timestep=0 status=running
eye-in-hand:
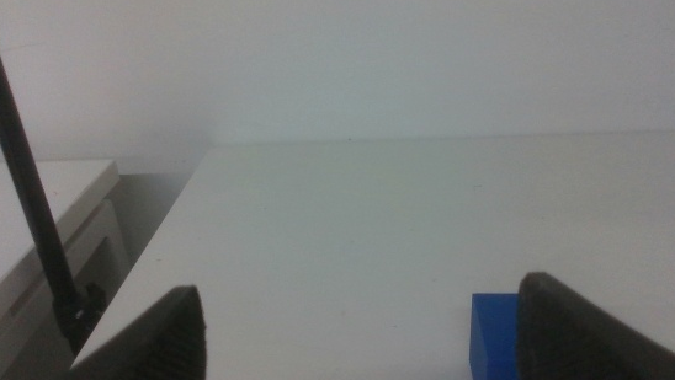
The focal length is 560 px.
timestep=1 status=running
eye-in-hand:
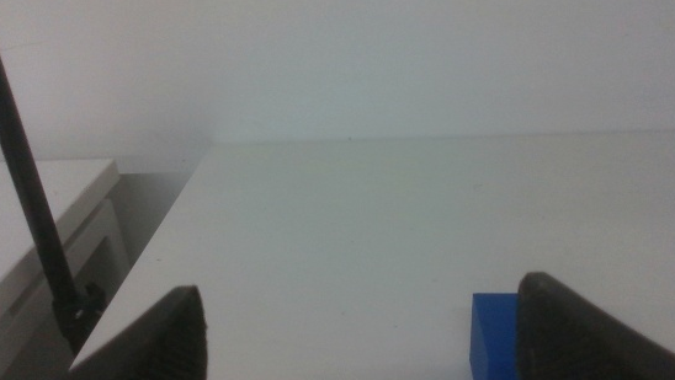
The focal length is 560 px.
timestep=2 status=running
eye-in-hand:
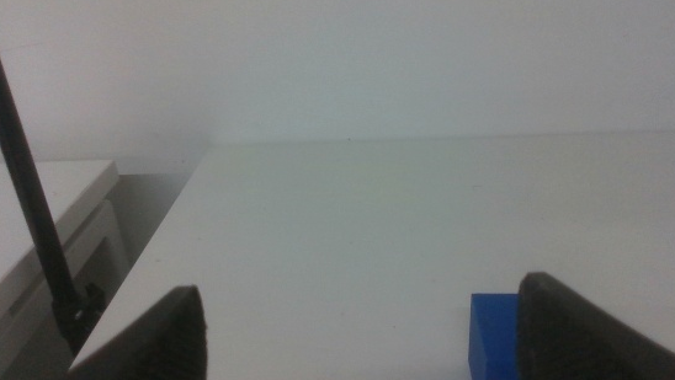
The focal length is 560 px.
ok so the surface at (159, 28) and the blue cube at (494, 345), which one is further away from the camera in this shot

The surface at (159, 28).

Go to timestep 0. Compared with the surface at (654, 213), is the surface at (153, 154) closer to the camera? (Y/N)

N.

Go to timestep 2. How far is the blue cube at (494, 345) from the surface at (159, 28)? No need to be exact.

19 inches.

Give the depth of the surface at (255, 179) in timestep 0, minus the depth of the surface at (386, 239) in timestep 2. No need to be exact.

5 inches.

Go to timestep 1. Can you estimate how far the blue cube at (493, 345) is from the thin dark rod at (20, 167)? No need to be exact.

15 inches.

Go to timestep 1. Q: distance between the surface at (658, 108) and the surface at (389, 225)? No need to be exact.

14 inches.

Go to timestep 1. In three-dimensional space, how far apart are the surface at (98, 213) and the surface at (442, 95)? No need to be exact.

16 inches.

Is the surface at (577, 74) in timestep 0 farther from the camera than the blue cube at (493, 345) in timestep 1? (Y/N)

Y.

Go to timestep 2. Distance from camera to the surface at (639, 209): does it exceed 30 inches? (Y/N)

N.

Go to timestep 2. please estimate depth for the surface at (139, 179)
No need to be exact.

27 inches.

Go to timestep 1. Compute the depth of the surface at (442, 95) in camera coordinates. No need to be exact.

24 inches.

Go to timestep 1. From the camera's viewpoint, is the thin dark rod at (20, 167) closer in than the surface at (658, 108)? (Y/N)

Y.

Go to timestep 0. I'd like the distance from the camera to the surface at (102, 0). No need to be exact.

23 inches.

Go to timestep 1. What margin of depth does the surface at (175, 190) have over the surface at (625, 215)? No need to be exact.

9 inches.

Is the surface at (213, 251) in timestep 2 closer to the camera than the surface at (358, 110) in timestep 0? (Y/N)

Y.

